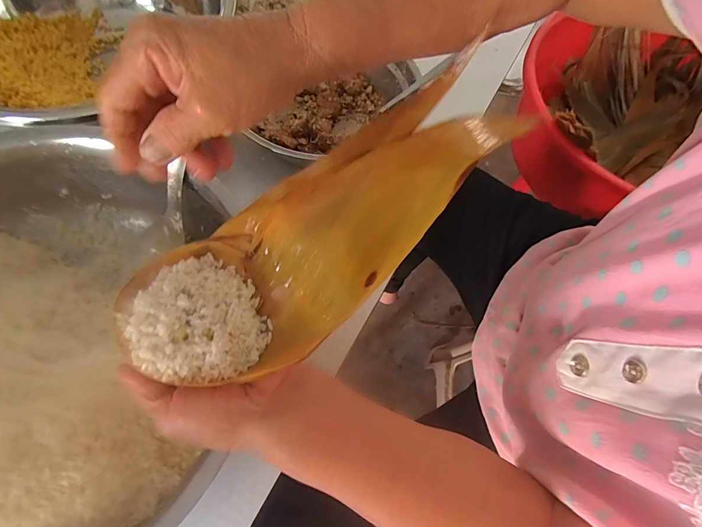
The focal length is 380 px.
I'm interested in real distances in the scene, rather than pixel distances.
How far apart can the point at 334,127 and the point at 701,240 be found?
415mm

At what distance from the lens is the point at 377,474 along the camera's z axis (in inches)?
8.31

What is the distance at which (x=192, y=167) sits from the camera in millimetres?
243

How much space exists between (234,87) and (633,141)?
0.91 m

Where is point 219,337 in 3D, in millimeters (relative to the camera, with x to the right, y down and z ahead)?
(-75, 42, 214)

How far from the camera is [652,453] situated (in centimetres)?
17.6

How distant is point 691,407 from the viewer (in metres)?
0.17

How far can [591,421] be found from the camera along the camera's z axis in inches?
8.49

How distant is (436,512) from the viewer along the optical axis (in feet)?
0.70

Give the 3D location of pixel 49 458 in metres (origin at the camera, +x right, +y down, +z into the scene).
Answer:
(-0.194, 0.125, 0.241)

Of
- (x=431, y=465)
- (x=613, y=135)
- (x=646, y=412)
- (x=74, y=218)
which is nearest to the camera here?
(x=646, y=412)

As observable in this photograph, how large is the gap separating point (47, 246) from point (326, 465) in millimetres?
389

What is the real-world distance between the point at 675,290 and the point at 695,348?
0.109 ft

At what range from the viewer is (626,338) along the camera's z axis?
0.21 meters

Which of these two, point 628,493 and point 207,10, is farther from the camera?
point 207,10

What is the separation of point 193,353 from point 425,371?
0.78m

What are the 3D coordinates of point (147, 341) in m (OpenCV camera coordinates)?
(-0.111, 0.042, 0.204)

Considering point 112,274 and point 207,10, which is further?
point 207,10

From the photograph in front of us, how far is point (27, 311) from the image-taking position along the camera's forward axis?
1.101ft

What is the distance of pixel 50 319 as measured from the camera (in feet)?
1.11

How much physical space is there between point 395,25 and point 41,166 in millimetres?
358

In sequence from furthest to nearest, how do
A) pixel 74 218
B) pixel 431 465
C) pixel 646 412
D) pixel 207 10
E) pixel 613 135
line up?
pixel 613 135, pixel 207 10, pixel 74 218, pixel 431 465, pixel 646 412
